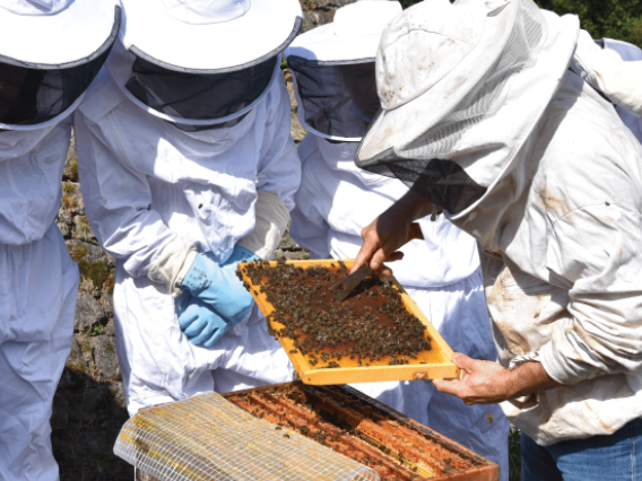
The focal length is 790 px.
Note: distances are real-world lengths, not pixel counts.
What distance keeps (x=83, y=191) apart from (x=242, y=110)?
2.79 ft

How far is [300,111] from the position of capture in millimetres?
4108

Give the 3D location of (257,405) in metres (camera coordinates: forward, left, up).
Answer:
(2.81, 0.23, -0.59)

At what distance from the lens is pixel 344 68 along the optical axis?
3.96 meters

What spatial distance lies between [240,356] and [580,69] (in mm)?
2197

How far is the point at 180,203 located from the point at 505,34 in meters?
2.09

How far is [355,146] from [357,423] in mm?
1814

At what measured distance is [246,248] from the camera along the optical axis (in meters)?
3.99

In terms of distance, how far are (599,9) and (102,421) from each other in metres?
10.9

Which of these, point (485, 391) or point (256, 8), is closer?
point (485, 391)

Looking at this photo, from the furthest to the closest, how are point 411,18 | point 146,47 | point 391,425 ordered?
point 146,47
point 391,425
point 411,18

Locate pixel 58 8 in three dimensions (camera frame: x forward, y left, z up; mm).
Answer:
(3157, 1058, 935)

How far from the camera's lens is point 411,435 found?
2556mm

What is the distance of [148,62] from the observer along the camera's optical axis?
330 centimetres

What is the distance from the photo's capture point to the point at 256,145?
379 cm

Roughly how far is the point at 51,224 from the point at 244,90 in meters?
1.19

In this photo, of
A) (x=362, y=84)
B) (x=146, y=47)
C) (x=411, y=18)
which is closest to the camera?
(x=411, y=18)

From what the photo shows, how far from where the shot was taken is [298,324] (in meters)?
2.76

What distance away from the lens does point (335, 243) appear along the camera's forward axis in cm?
435

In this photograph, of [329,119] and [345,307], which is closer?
[345,307]

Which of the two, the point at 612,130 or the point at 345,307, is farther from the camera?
the point at 345,307

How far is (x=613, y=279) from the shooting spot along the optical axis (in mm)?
2037

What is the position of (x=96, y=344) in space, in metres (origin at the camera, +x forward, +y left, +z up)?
(5.57, 1.59, -0.74)
